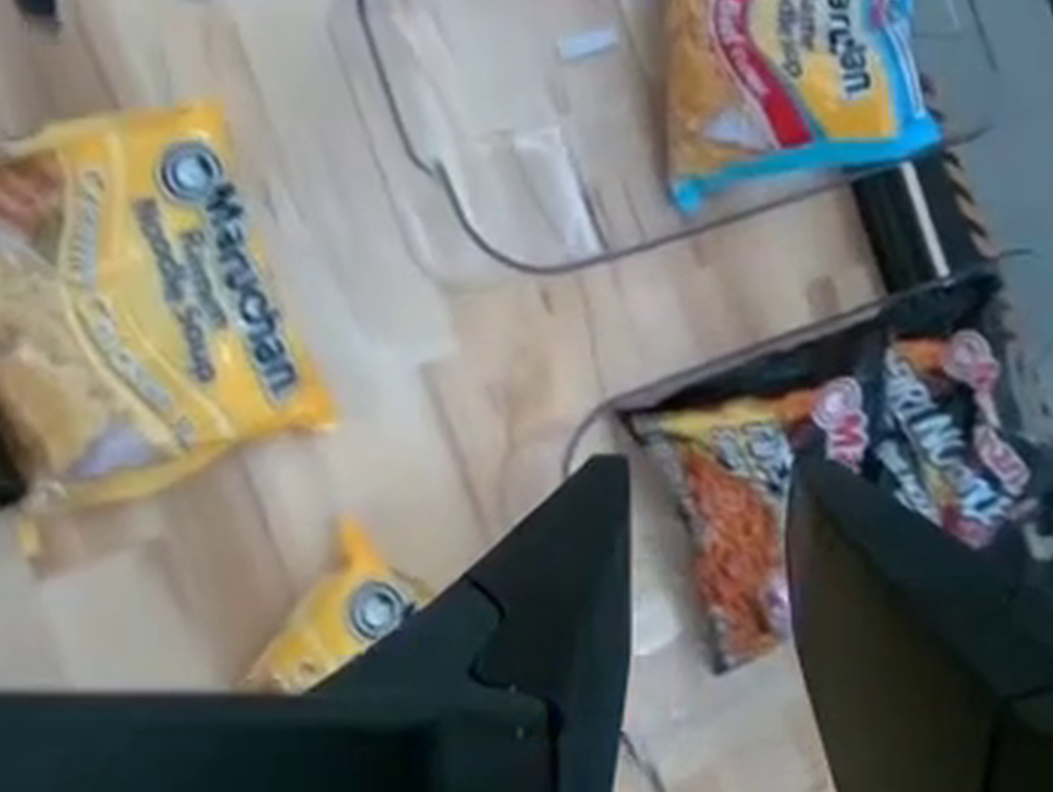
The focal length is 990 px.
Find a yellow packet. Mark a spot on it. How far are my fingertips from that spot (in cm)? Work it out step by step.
Where the fingertips would meet: pixel (733, 495), depth: about 10.9 cm
Yellow packet: pixel (83, 248), depth: about 32.2 cm
Forward = object depth - fingertip depth = 32.2 - 10.9 = 21.3 cm
Right of the fingertips: about -19.3 cm
Down from the fingertips: about -4.5 cm
Total distance = sqrt(forward^2 + right^2 + down^2) = sqrt(21.3^2 + (-19.3)^2 + (-4.5)^2) = 29.1 cm
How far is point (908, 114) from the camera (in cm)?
40.8
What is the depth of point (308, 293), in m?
0.394
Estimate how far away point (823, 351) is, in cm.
42.3
